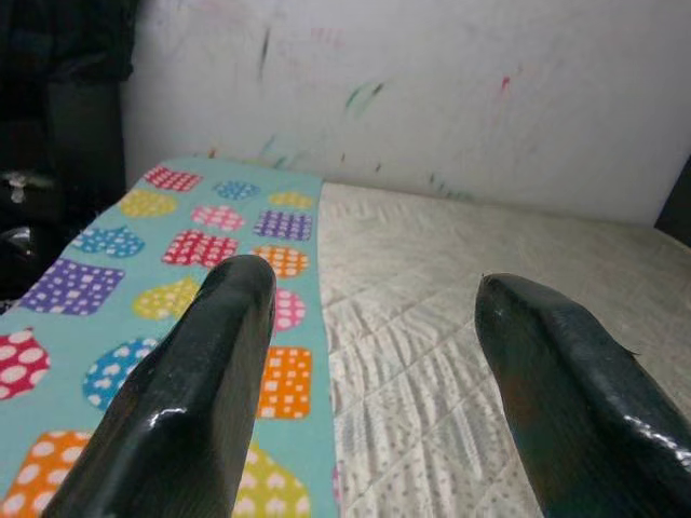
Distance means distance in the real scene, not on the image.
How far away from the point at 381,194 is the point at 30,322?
38.14 inches

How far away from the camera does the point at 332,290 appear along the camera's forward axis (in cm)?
83.0

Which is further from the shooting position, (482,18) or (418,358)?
(482,18)

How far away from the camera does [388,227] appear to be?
3.764ft

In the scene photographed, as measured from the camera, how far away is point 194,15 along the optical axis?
1.194 m

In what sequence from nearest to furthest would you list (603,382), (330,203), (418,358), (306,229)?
(603,382) < (418,358) < (306,229) < (330,203)

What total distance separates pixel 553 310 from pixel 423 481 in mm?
495

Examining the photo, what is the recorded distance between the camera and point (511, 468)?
0.540 m

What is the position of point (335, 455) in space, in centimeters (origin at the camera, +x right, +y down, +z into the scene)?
(-1.9, 23.1, 51.3)

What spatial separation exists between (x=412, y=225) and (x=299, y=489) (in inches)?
32.71

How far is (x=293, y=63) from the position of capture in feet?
4.145

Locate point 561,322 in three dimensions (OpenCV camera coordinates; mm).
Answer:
(35, 11, 73)

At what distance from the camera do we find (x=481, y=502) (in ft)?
1.616

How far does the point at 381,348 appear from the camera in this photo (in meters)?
0.707

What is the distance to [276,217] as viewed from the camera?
3.493ft

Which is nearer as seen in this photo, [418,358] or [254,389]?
[254,389]

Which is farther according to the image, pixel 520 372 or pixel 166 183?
pixel 166 183

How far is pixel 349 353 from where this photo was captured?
68.0 cm

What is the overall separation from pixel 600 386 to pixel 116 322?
2.321 ft

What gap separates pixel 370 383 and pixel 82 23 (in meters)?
0.898

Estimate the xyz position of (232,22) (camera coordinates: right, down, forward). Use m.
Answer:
(-0.329, -0.651, 1.208)

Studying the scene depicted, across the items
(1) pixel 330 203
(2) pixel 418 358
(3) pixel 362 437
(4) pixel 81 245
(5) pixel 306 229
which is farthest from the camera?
(1) pixel 330 203

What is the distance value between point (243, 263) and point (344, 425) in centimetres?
50.6
